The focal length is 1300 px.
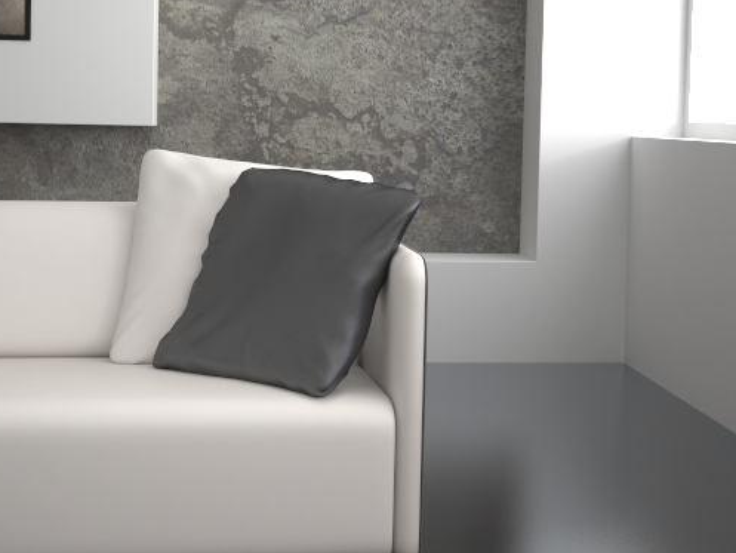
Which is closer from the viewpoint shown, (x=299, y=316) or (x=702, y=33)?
(x=299, y=316)

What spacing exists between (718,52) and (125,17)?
222cm

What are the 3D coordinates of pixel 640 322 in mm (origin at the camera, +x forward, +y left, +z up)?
(4842, -1010, -167)

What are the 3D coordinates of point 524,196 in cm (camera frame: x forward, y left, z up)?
(515, -62, 32)

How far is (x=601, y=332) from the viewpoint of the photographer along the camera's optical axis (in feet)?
16.5

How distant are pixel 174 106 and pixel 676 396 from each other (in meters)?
2.16

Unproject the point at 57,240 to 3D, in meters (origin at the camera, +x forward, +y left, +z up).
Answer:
(3.01, 0.71, 0.08)

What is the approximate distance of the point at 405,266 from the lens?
8.27 feet

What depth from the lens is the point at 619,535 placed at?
9.75ft

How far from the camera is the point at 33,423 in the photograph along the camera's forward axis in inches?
95.6

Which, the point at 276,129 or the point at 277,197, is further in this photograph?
the point at 276,129

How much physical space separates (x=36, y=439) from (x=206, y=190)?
2.58 feet

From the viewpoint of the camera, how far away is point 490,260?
16.4 feet

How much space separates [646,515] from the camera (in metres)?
3.13

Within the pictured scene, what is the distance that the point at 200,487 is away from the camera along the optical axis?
2.48 m

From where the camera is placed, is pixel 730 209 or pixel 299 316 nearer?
pixel 299 316

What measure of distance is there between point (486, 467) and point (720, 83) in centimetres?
217

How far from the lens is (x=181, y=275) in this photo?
9.60 feet

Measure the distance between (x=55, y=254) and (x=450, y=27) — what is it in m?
2.52

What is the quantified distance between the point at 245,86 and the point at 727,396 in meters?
2.18

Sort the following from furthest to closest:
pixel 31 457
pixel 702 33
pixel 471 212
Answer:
pixel 471 212
pixel 702 33
pixel 31 457

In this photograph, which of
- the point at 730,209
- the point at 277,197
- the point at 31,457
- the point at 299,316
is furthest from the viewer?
the point at 730,209

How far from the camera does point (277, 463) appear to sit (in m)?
2.50
